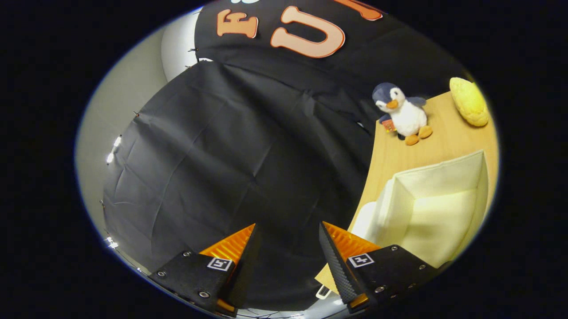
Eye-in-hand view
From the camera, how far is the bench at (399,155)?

That's 383 mm.

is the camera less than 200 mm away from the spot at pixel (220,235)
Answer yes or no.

No.

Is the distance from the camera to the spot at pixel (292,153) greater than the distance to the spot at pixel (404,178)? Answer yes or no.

Yes.

